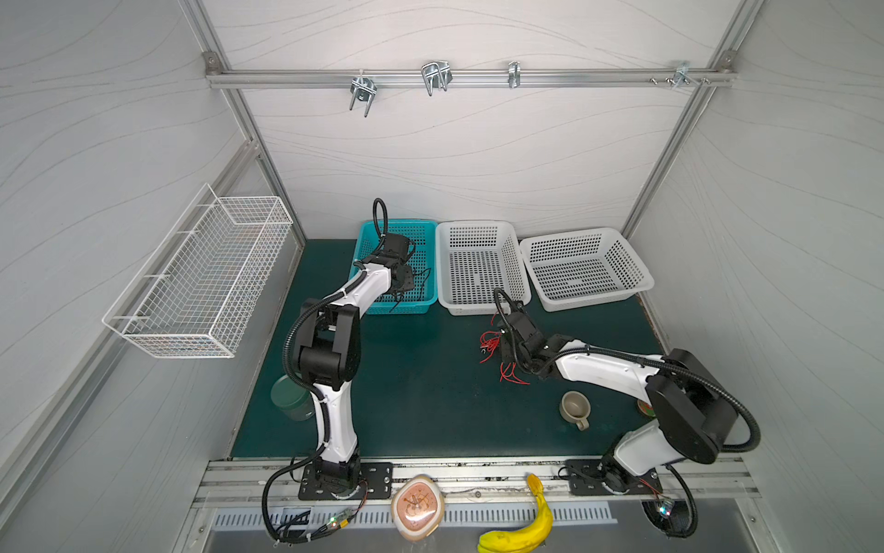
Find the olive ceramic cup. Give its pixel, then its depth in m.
(575, 407), 0.855 m
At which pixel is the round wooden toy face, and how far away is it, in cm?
(418, 497), 70.8 cm
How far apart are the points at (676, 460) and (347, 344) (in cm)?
54.6
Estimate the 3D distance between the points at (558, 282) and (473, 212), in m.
0.39
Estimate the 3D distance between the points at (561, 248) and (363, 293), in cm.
68.6
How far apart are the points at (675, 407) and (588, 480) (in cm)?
41.7
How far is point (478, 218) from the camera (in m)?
1.20
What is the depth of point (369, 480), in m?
0.75
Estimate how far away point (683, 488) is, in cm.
73.3
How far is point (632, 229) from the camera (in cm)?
120.8
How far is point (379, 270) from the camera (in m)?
0.68
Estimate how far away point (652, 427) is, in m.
0.56
